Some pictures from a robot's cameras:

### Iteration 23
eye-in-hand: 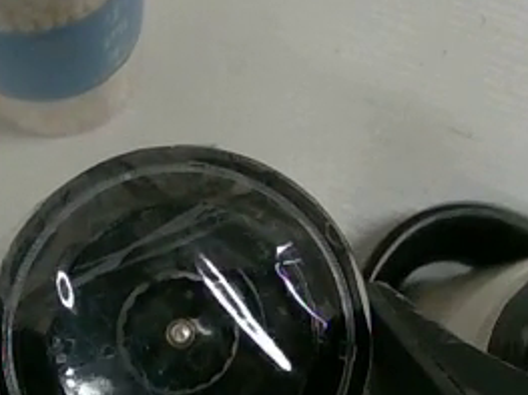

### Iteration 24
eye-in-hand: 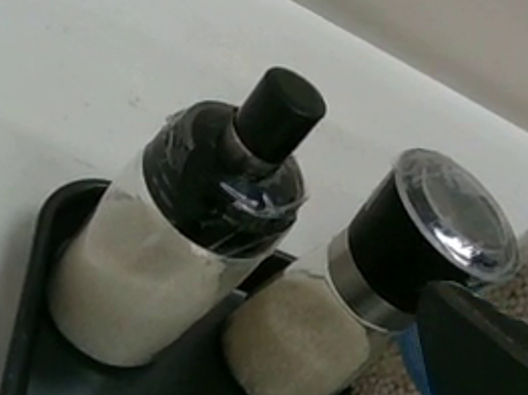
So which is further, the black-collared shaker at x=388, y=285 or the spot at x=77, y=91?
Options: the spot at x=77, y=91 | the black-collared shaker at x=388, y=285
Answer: the spot at x=77, y=91
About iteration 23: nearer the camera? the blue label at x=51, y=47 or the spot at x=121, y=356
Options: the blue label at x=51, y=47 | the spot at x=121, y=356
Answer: the spot at x=121, y=356
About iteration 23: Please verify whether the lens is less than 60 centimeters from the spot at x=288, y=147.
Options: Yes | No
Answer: Yes
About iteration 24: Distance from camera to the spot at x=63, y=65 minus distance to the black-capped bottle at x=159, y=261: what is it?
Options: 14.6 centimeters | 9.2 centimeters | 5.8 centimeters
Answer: 14.6 centimeters
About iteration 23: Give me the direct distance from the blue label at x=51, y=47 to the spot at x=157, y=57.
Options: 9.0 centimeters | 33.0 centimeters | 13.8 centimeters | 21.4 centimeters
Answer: 9.0 centimeters
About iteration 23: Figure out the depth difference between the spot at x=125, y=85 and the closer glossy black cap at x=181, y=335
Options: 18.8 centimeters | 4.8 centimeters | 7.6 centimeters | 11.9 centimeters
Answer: 11.9 centimeters
